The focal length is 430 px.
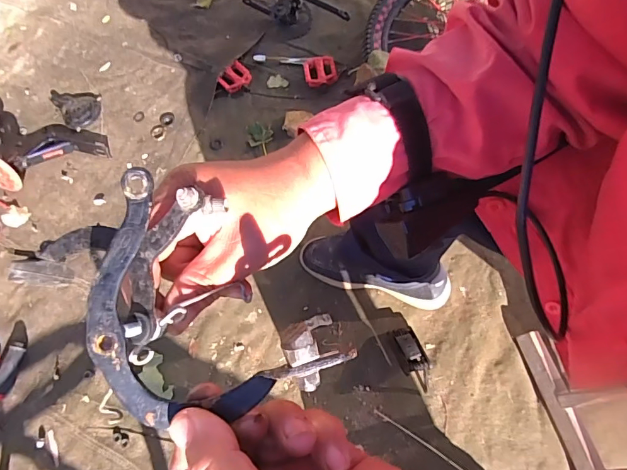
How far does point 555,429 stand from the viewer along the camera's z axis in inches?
27.09

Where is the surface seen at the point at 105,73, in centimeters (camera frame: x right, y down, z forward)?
(-55.2, -42.9, 110.0)

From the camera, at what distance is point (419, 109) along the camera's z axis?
272mm

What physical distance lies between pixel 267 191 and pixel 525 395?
65.7 cm

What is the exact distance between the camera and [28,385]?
0.78 meters

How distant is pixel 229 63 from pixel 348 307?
0.68m

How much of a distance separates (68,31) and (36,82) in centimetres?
20.3

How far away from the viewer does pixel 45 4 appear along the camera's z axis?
4.117 feet

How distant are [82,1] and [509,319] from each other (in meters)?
1.41

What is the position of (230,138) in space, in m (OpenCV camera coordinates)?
(-0.193, -0.222, 0.972)

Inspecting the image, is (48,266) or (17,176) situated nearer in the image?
(48,266)

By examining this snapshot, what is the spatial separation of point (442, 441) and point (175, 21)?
118.1 cm

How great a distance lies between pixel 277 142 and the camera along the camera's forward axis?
0.97m

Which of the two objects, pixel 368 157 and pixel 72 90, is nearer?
pixel 368 157

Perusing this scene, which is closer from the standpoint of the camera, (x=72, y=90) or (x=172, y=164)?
(x=172, y=164)

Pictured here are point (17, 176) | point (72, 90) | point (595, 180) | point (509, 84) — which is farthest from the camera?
point (72, 90)

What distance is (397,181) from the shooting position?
0.929 ft

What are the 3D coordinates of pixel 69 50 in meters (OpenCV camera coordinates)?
(-0.680, -0.516, 1.149)

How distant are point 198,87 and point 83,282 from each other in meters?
0.54

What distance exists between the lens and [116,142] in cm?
99.3

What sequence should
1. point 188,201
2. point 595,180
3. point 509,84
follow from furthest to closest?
point 595,180 → point 509,84 → point 188,201

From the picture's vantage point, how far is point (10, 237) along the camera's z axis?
0.91 m

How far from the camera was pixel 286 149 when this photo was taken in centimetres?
26.3
